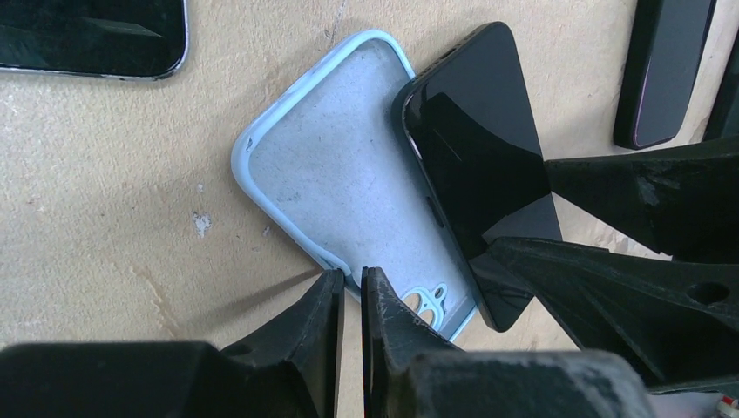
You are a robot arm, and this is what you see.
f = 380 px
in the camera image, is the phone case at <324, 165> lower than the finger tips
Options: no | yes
no
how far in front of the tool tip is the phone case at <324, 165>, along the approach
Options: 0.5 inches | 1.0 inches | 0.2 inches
1.0 inches
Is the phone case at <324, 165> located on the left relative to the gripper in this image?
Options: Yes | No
Yes
